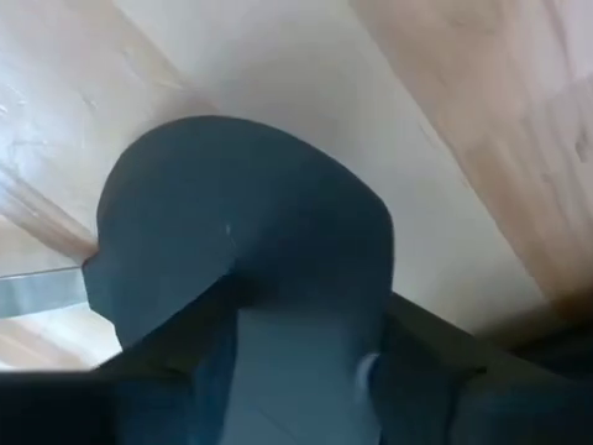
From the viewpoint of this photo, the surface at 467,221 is 0.136 m away.
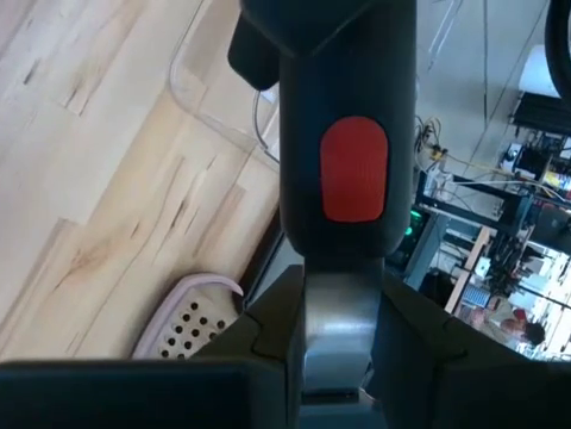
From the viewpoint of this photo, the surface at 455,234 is 3.008 m away.
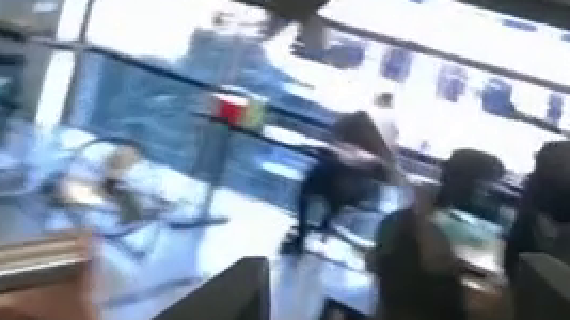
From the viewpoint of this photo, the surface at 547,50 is 4.365 m away.
